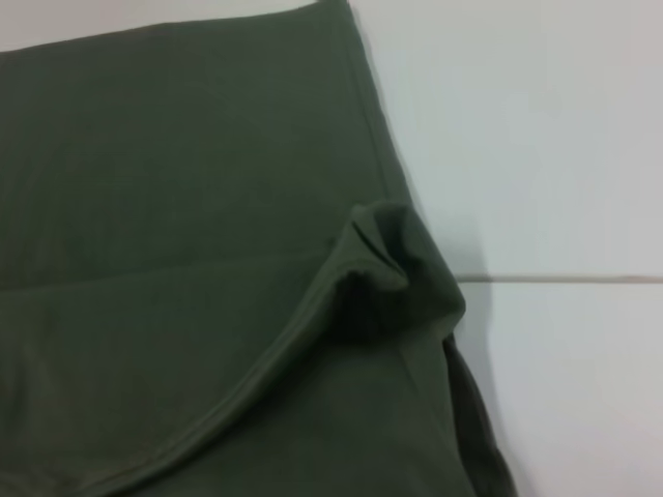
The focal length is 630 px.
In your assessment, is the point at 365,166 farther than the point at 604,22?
No

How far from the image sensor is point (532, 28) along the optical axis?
1.435ft

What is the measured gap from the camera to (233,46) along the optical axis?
44.1cm

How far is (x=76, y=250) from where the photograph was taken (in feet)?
1.059

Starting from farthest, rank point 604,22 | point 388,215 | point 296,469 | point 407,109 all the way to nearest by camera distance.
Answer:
1. point 604,22
2. point 407,109
3. point 388,215
4. point 296,469

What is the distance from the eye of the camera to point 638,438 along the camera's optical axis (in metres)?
0.243

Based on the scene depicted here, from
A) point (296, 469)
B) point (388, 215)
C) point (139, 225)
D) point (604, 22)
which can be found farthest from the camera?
point (604, 22)

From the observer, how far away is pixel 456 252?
1.009ft

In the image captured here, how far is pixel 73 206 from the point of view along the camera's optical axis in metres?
0.344

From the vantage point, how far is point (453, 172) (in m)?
0.345

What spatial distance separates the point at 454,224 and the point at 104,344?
17.7 cm

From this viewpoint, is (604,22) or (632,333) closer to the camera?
(632,333)

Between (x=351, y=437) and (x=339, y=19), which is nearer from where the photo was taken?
(x=351, y=437)

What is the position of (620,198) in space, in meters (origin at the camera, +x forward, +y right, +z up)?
(0.324, 0.145, 0.027)

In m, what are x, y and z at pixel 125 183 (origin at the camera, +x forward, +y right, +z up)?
(0.354, -0.119, 0.037)

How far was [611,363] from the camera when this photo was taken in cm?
26.5

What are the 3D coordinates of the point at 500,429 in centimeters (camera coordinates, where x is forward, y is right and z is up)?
(24.9, 6.4, -7.0)

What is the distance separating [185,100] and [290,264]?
0.519 ft

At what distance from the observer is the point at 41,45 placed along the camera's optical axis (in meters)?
0.459

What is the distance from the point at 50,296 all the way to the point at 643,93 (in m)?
0.350

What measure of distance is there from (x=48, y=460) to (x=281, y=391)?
95 mm

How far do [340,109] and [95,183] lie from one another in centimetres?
14.9

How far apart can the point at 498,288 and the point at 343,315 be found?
7.7cm
